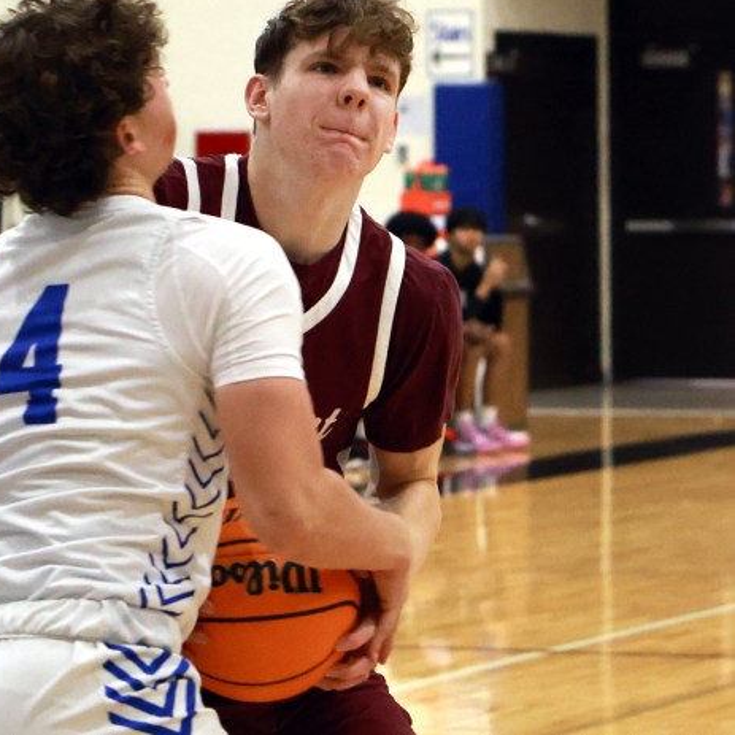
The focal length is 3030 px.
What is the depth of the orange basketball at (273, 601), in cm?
369.8
